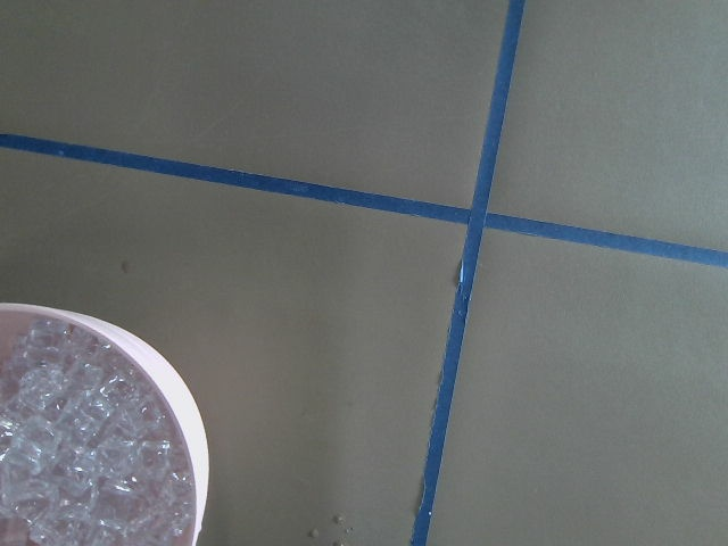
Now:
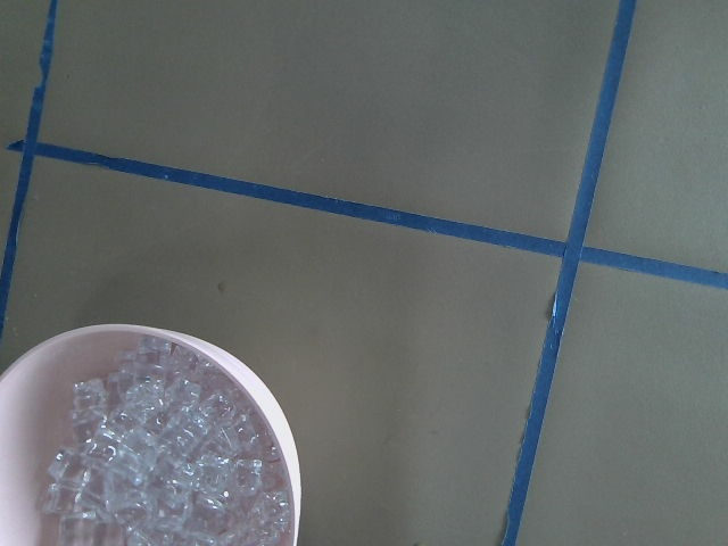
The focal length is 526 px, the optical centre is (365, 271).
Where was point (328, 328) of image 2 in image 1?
[238, 304]
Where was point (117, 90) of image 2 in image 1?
[5, 62]
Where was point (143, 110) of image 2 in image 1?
[34, 83]
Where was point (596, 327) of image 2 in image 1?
[502, 291]
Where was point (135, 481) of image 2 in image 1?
[35, 471]
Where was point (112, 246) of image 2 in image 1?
[5, 228]
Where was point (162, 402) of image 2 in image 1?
[60, 387]
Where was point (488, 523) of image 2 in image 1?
[405, 490]
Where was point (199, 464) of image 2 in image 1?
[102, 449]
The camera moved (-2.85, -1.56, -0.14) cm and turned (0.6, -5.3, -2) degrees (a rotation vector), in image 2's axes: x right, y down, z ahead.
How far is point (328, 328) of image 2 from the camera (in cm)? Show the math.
Match in image 1: (238, 304)
Lens distortion: small
Without the rotation = (238, 304) rotated by (-0.6, 5.3, 2) degrees = (287, 305)
Shift in x = 287 - 328 = -41 px
Pixels from centre = 287 - 365 = -78 px
Depth = (focal length * move right - pixels from centre * move ahead) / shift = (526 * (-2.85) - (-78) * (-0.14)) / (-41) = (-1499.1 - 10.92) / (-41) = -1510.02 / (-41) = 36.8 cm
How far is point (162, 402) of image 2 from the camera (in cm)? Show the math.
Match in image 1: (60, 387)
Lens distortion: small
Without the rotation = (60, 387) rotated by (-0.6, 5.3, 2) degrees = (118, 378)
Shift in x = 118 - 162 = -44 px
Pixels from centre = 118 - 365 = -247 px
Depth = (focal length * move right - pixels from centre * move ahead) / shift = (526 * (-2.85) - (-247) * (-0.14)) / (-44) = (-1499.1 - 34.58) / (-44) = -1533.68 / (-44) = 34.9 cm
